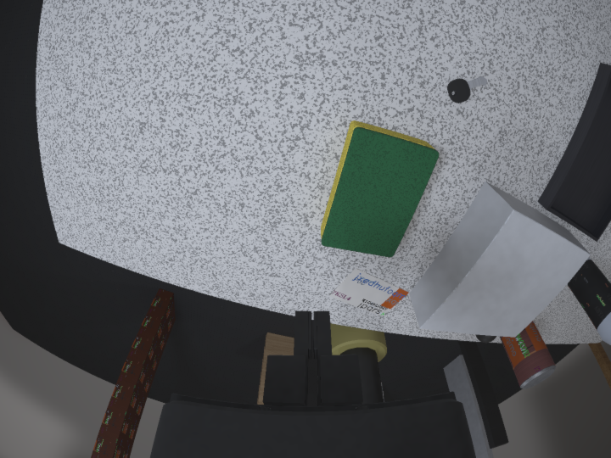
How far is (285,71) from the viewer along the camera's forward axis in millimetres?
191

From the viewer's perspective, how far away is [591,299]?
9.64 inches

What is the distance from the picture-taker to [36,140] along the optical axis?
108.4 centimetres

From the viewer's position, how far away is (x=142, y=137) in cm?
22.0

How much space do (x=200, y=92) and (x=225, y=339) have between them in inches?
85.61

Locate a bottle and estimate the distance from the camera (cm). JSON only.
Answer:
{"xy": [594, 297], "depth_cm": 24.1}

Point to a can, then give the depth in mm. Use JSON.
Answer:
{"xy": [529, 356], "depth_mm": 294}

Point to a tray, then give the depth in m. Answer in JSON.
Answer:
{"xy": [590, 168], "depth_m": 0.209}

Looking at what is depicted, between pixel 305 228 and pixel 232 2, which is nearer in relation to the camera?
pixel 232 2

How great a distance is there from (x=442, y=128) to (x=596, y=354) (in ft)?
9.047

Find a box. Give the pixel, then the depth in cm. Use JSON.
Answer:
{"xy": [496, 269], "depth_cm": 23.0}

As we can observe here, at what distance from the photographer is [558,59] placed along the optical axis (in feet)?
0.505

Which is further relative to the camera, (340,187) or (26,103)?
(26,103)

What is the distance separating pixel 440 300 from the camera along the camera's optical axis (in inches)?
10.39

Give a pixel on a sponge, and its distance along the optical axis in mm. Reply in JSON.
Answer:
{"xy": [376, 189], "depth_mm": 217}

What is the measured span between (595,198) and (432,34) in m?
0.321

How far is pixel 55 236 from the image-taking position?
150.7 cm

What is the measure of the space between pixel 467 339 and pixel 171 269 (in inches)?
18.59

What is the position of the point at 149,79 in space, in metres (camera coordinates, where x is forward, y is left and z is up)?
(0.190, 0.133, 0.128)

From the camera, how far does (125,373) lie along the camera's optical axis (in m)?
1.184

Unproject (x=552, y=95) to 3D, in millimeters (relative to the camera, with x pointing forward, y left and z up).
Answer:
(176, -242, 131)

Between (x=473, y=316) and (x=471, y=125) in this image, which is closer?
(x=471, y=125)

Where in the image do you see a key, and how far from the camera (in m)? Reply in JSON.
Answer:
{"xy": [463, 88], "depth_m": 0.186}
